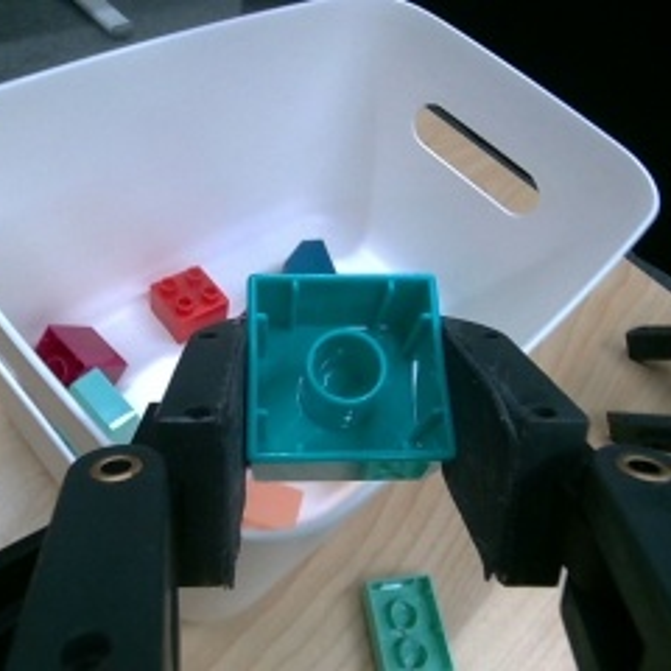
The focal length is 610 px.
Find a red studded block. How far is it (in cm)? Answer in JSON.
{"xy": [191, 300], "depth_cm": 32.0}
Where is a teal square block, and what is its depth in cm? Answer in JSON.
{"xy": [348, 376], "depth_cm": 10.6}
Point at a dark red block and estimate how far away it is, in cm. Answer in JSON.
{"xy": [79, 348], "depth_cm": 28.3}
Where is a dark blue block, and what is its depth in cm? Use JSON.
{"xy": [308, 258], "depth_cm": 34.2}
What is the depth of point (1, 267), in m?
0.252
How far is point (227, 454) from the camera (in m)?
0.076
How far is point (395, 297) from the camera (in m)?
0.107
